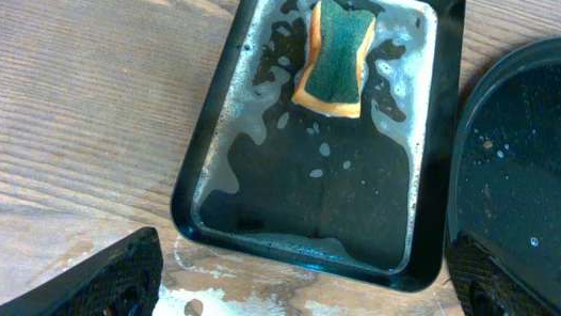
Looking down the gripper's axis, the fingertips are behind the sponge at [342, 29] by 219 mm.
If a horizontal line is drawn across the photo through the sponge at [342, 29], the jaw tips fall below it.
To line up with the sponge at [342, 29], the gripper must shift right.
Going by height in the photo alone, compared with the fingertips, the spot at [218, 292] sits lower.
